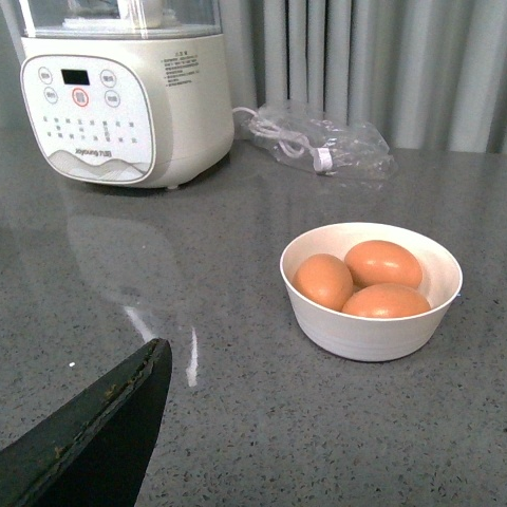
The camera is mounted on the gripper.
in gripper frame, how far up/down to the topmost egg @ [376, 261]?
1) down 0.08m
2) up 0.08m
1) down 0.08m
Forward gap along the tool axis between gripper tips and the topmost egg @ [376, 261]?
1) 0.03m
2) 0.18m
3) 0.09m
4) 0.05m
2) 0.18m
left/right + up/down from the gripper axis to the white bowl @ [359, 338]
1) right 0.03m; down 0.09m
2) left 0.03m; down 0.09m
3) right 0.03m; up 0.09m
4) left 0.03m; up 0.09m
1) right 0.03m; down 0.09m
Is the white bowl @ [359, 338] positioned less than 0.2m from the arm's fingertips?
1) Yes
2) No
1) Yes
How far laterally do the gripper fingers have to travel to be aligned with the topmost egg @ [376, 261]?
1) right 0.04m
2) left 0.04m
1) right 0.04m
